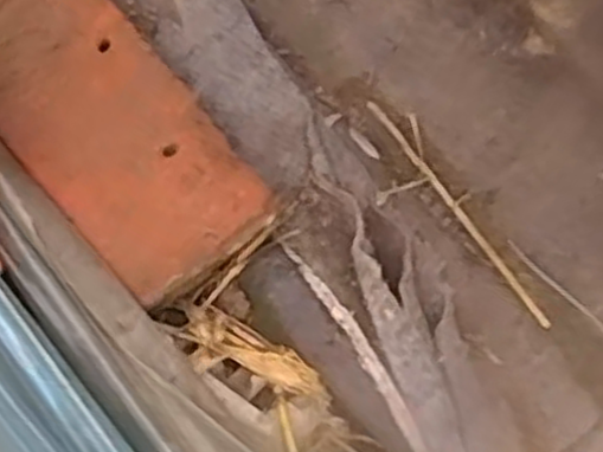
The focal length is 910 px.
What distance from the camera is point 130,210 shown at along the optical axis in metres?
0.52

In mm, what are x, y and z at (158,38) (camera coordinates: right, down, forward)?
(-97, -126, 606)

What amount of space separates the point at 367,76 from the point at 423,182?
0.08 metres

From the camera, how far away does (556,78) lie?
2.153 feet

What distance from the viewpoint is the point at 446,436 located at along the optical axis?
19.74 inches

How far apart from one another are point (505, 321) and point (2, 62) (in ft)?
1.16

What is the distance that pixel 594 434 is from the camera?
579 millimetres

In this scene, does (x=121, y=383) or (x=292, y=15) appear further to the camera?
(x=292, y=15)

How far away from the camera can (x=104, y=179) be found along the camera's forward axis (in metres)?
0.53

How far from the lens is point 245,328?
0.55 m

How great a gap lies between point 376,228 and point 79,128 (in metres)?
0.19

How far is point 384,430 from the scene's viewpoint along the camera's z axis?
0.50 m

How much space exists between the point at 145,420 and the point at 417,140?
0.27 m

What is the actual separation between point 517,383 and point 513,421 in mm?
23

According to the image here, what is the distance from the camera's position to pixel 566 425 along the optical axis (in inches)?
22.62

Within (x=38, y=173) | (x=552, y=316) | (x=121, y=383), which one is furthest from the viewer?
(x=552, y=316)

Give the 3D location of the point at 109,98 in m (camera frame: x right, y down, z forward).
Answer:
(-0.117, -0.078, 0.546)

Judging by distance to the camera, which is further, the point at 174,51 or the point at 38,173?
the point at 174,51

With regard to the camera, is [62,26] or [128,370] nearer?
[128,370]

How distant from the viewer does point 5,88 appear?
21.75 inches

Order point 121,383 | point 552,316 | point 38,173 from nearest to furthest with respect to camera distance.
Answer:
point 121,383 → point 38,173 → point 552,316

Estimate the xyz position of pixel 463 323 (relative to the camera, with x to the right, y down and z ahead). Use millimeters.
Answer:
(97, 60, 580)

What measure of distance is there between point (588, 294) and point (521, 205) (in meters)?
0.07
